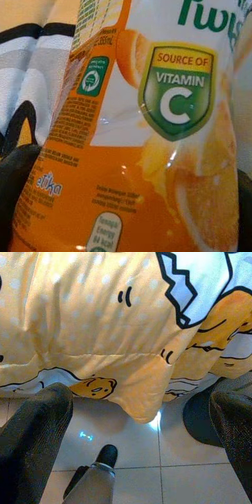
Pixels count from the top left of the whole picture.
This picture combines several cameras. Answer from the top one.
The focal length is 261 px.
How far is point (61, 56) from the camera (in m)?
0.110
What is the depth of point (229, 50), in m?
0.065
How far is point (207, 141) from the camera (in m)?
0.060
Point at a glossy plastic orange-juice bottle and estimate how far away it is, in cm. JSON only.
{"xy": [141, 143], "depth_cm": 5.8}
